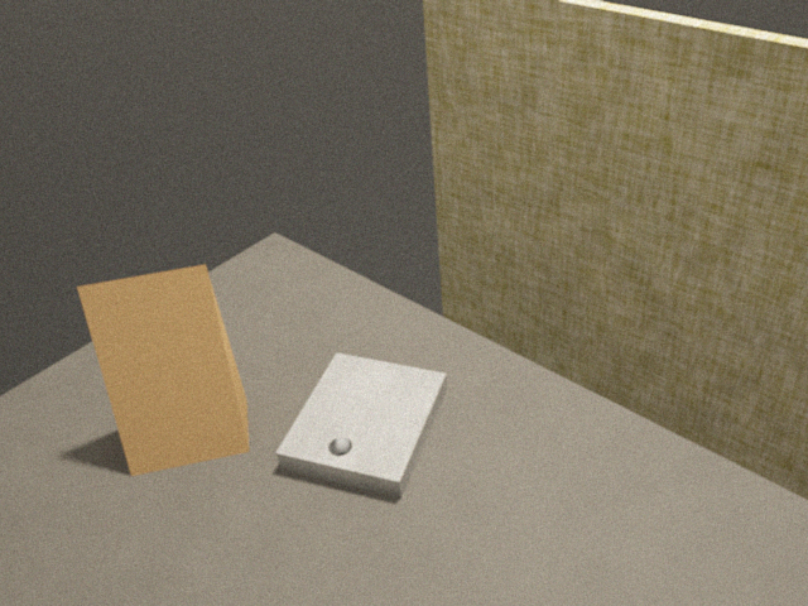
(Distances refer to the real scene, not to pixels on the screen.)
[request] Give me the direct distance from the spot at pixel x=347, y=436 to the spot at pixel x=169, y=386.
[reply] 0.168 meters
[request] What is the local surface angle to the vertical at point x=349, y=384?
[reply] 90°
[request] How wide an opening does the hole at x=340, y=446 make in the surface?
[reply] 0.022 meters
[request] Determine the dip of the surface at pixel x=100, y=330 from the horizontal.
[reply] 68°
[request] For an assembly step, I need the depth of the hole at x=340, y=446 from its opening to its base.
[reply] 0.022 meters
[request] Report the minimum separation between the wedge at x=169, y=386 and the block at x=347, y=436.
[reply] 0.039 meters
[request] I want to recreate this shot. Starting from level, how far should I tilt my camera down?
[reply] 39°
